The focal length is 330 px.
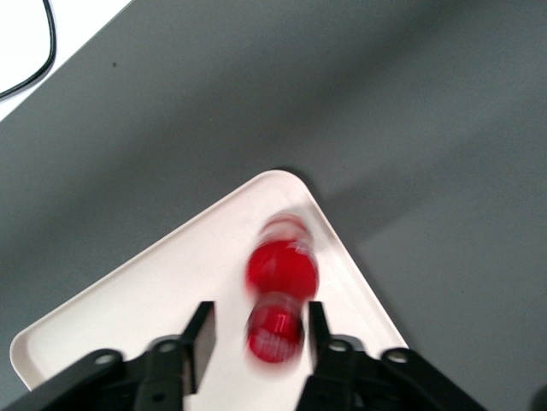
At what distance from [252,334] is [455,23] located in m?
0.314

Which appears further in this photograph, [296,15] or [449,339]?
[449,339]

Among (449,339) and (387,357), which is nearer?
(387,357)

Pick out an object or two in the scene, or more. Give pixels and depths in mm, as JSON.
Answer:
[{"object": "bottle", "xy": [278, 287], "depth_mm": 185}, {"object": "tray", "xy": [155, 292], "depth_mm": 338}]

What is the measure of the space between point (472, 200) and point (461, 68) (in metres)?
0.121

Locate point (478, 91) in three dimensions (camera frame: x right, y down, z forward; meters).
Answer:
(0.183, -0.105, 0.297)

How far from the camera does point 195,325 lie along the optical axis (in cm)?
12.5

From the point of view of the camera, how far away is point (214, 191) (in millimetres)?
322

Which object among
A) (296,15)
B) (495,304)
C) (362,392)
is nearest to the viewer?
(362,392)

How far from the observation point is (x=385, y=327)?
1.068 ft

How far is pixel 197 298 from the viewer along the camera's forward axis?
13.20 inches

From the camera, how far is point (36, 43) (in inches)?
12.63

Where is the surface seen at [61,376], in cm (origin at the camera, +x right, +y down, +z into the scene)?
(-6.2, 4.9, 9.4)

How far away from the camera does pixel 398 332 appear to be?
32.8 cm

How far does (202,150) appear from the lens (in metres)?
0.318

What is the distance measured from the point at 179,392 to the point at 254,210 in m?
0.239

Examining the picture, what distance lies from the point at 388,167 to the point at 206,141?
17.5 cm

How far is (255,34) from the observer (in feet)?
0.992
